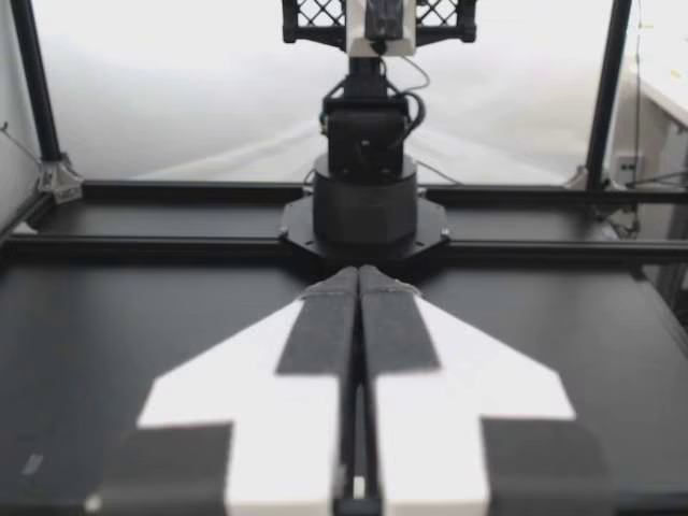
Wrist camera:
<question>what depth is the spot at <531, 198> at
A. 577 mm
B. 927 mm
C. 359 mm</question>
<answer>B</answer>
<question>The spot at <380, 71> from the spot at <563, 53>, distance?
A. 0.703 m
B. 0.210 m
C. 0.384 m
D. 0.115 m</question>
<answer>C</answer>
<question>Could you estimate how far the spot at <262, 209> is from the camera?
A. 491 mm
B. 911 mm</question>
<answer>B</answer>
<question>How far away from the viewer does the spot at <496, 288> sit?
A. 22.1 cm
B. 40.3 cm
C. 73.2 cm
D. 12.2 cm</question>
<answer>C</answer>
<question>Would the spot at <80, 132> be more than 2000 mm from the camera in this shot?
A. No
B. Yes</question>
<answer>A</answer>
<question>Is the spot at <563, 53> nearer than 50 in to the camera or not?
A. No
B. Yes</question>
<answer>B</answer>
